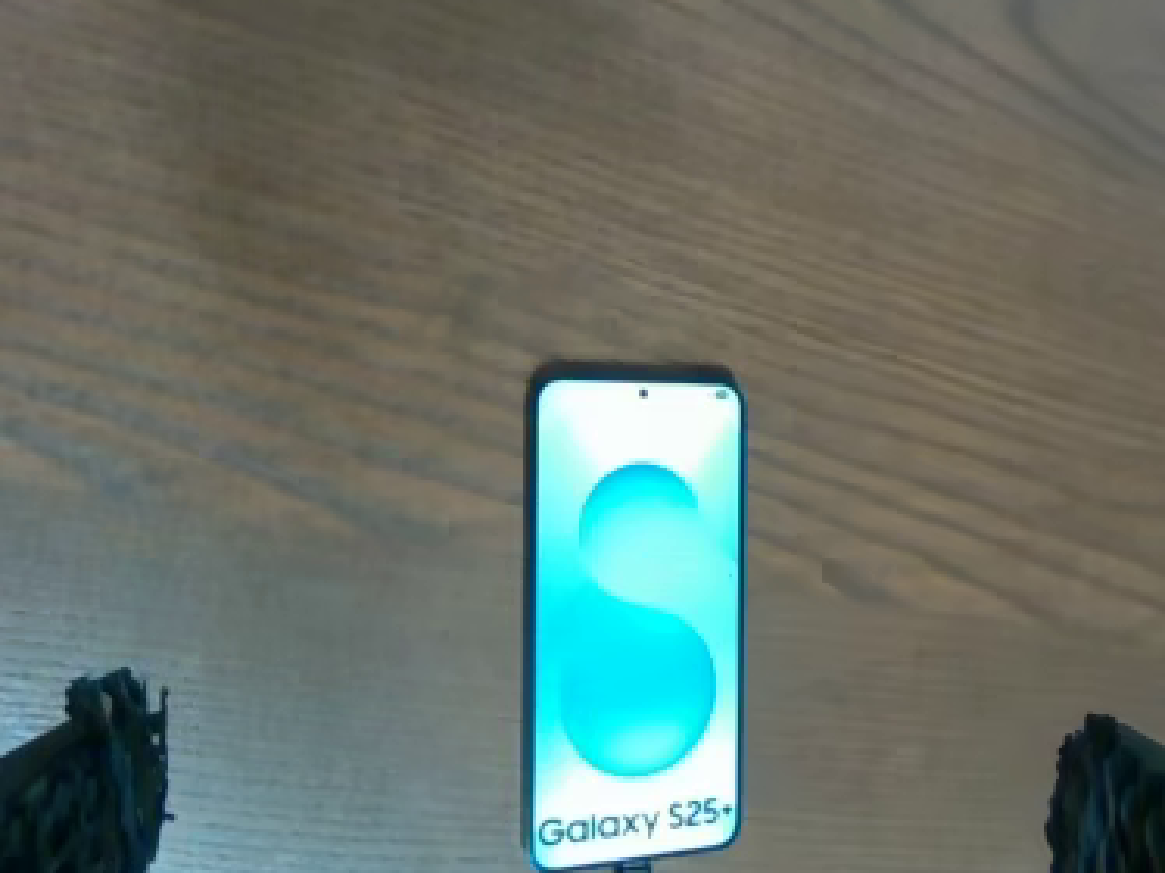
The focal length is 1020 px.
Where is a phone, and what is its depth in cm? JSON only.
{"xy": [637, 425], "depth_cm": 33.2}
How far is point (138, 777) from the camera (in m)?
0.099
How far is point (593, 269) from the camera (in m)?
0.337
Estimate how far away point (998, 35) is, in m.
0.403
